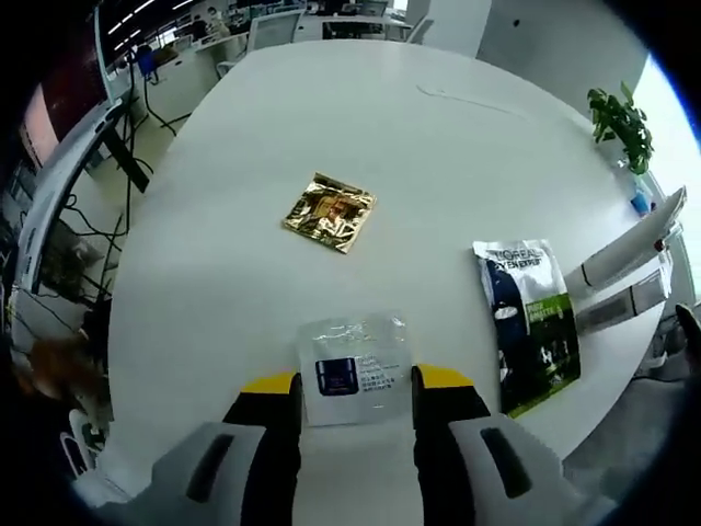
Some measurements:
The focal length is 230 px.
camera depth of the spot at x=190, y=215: 7.8 inches
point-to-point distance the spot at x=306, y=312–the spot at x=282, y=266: 1.7 inches
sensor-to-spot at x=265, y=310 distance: 6.4 inches
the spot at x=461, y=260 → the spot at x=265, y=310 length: 6.5 inches
